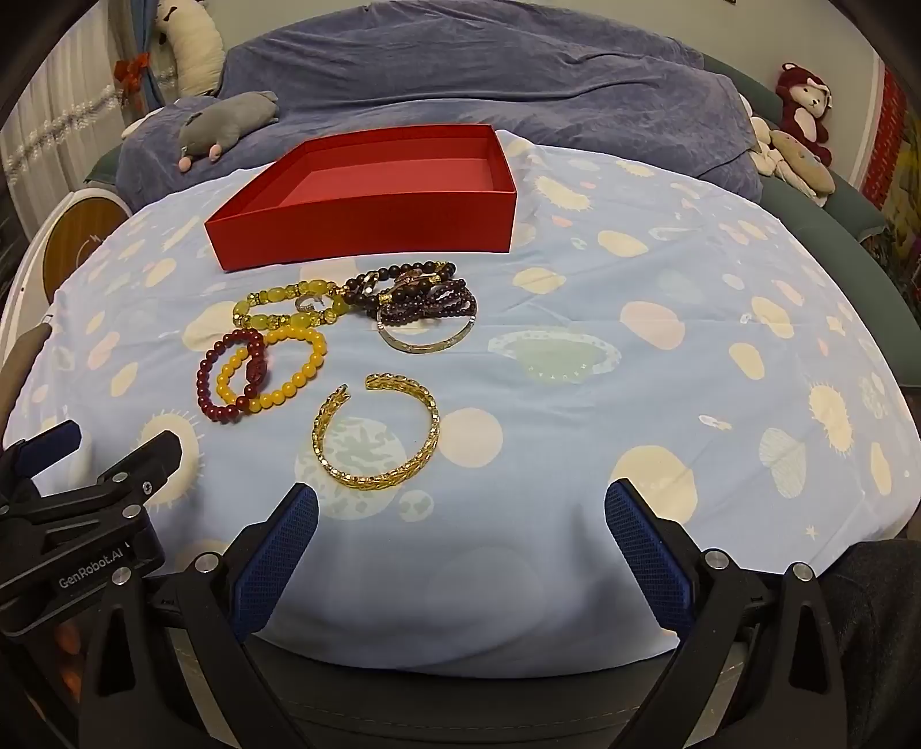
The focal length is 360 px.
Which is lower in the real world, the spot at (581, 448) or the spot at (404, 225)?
spot at (581, 448)

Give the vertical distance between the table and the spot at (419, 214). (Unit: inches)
1.3

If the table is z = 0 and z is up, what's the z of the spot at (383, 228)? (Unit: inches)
0.9

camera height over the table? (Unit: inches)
5.5

